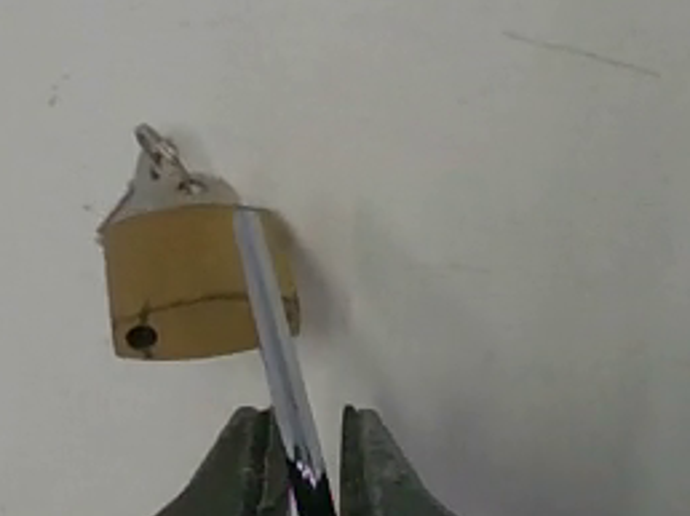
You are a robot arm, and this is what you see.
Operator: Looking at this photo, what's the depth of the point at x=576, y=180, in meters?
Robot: The camera is 0.141 meters from the point at x=576, y=180.
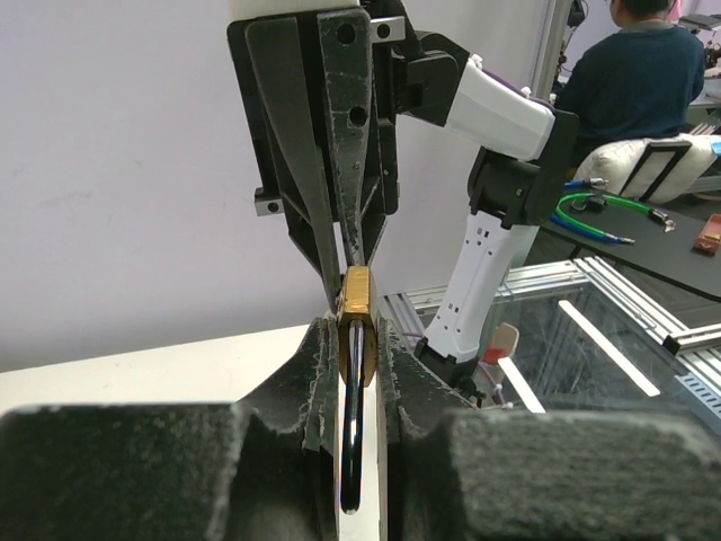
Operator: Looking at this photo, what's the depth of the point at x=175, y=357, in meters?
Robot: The camera is 0.788 meters from the point at x=175, y=357.
